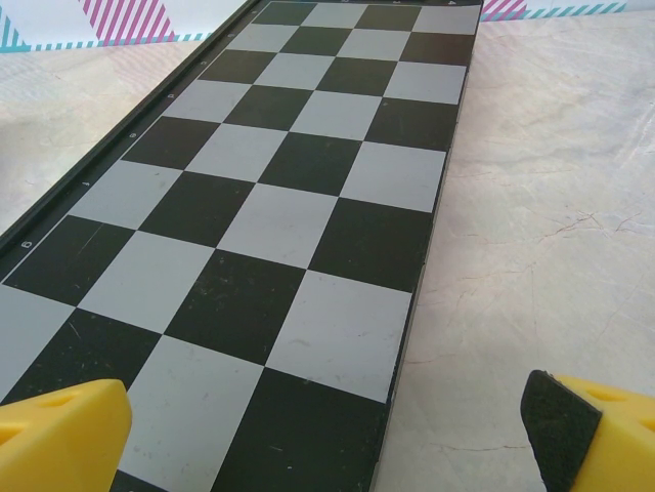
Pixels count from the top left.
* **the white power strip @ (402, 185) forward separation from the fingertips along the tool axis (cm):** White power strip not found
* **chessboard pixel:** (298, 205)
